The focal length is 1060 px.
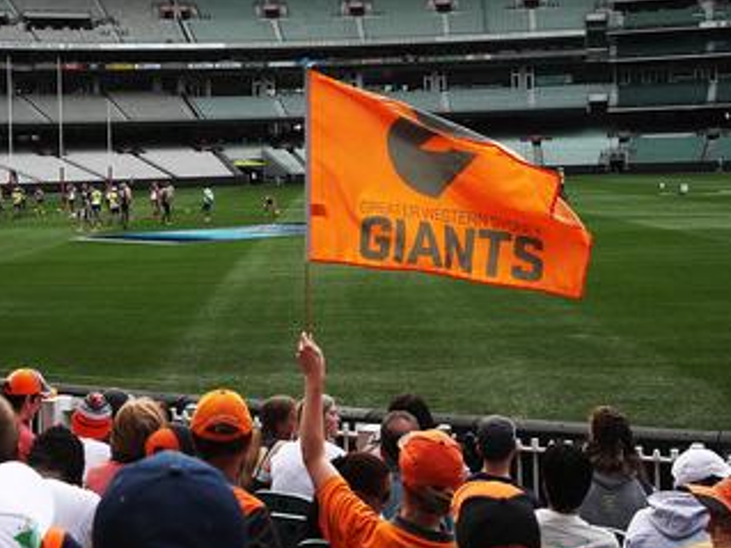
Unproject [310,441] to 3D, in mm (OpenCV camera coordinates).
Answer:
(-255, 768, 4877)

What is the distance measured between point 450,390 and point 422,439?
9.48 meters

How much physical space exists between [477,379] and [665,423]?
300 centimetres

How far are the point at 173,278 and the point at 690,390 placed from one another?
15033mm

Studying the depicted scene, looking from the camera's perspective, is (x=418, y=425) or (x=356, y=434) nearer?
(x=418, y=425)

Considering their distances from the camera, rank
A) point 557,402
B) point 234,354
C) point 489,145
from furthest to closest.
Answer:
1. point 234,354
2. point 557,402
3. point 489,145

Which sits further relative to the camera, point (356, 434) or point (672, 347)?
point (672, 347)

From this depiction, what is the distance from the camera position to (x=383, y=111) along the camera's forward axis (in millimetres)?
6911

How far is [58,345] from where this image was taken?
56.6 ft

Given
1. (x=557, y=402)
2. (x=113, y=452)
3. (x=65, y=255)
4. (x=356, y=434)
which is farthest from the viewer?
(x=65, y=255)

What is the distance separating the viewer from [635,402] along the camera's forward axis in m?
13.2

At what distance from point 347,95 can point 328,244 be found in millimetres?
964

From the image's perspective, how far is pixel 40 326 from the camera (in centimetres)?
1899

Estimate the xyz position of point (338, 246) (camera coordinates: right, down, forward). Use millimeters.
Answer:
(-182, -177, 6858)

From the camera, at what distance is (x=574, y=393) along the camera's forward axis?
45.1 feet

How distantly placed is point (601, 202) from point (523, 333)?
3523 centimetres

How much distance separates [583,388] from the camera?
14029mm

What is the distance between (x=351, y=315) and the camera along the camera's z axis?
68.0ft

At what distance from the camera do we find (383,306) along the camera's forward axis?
21814 mm

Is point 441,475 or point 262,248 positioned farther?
point 262,248

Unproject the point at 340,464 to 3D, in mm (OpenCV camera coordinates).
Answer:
(-149, 1093, 6127)

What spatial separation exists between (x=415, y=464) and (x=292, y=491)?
3.16 meters

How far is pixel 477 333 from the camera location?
60.0 ft
